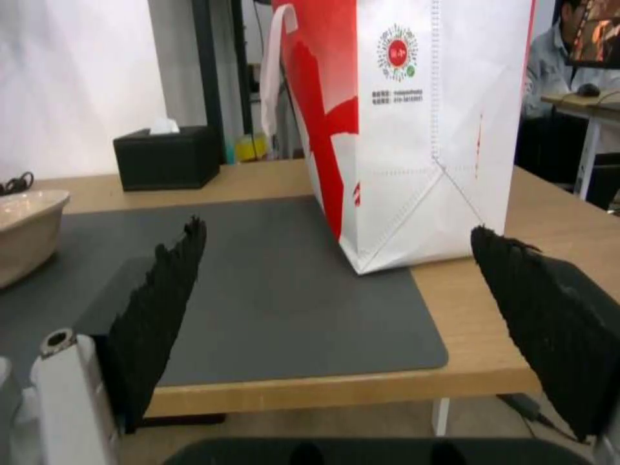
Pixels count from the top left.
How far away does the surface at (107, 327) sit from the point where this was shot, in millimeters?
It's 72mm away.
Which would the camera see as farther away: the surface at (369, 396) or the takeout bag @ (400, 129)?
It's the takeout bag @ (400, 129).
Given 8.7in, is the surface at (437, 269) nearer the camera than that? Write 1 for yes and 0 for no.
0
